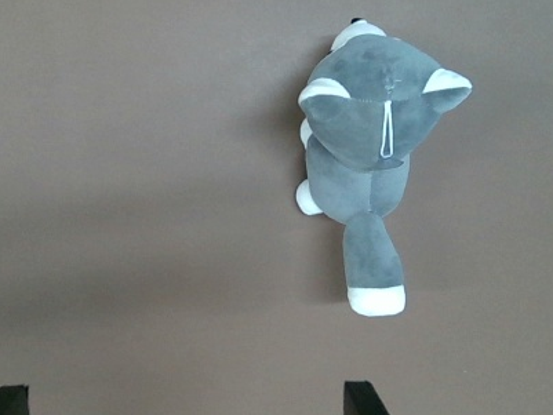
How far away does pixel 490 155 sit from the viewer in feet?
2.018

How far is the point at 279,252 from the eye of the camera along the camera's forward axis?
0.610 m

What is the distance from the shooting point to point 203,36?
560mm

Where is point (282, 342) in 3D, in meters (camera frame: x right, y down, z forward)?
(0.005, 0.157, 0.629)

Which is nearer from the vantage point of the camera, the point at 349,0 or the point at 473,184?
the point at 349,0

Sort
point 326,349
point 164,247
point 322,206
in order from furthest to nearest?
point 326,349, point 164,247, point 322,206

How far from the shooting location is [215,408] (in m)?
0.636

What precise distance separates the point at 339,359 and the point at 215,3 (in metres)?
0.425

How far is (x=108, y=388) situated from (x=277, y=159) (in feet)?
1.100

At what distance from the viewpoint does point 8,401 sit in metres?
0.136

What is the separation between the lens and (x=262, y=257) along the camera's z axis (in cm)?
60.9

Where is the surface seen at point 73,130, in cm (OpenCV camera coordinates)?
(-22.1, -8.4, 56.2)

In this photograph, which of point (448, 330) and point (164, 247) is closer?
point (164, 247)

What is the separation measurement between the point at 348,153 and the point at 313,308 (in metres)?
0.226

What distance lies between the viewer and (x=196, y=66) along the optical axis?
1.853 ft

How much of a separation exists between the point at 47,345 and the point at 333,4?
499mm

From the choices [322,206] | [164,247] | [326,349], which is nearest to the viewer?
[322,206]

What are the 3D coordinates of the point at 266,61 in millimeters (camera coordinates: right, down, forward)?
(-11, -157, 572)

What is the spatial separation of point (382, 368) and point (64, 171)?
0.433m

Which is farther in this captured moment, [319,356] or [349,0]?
[319,356]

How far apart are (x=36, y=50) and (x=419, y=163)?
17.14 inches

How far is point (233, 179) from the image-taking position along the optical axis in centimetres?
59.0

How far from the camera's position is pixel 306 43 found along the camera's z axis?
573 mm
